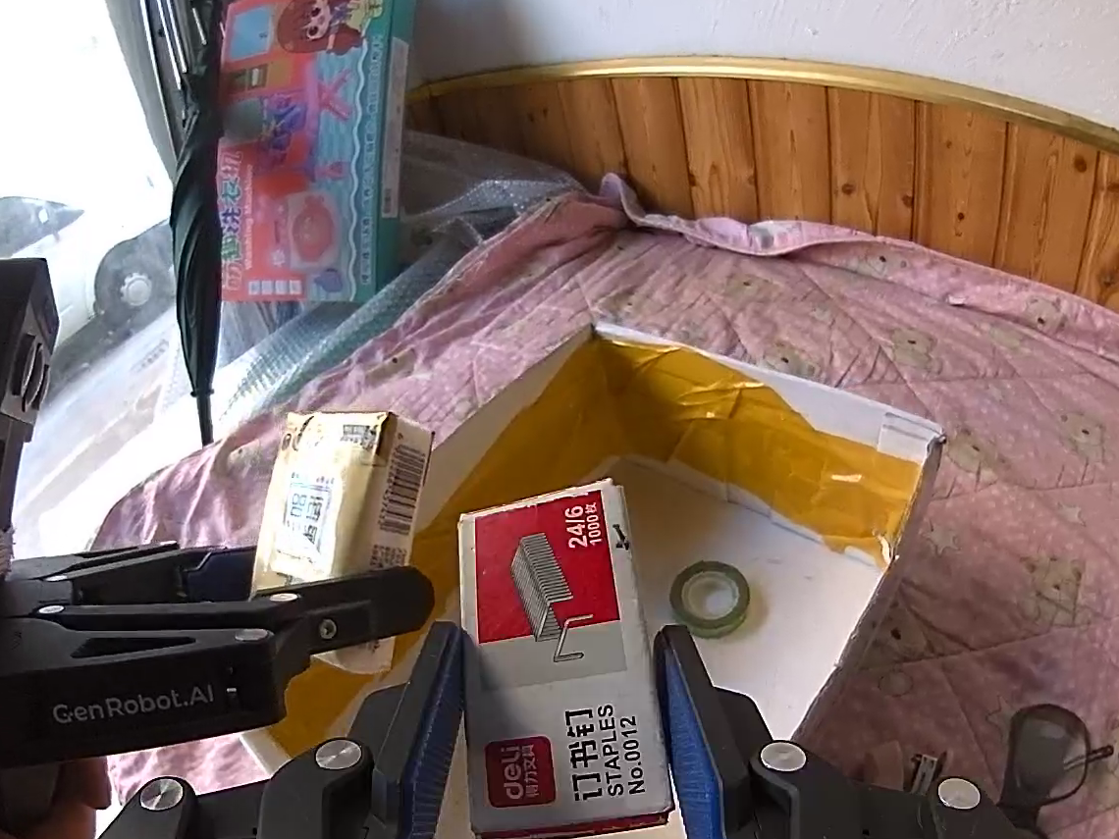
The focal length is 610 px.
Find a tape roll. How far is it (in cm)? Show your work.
Location: (712, 602)
Edges: (669, 599), (750, 599)
Apparent span = 750 - 669 = 81 px
True span ≈ 4.8 cm
Depth = focal length * true span / apparent span = 610 * 4.8 / 81 = 36.1 cm
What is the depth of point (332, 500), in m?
0.168
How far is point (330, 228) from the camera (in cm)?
70.9
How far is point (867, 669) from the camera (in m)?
0.299
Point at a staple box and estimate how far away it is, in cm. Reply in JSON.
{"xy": [562, 667], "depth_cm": 11.1}
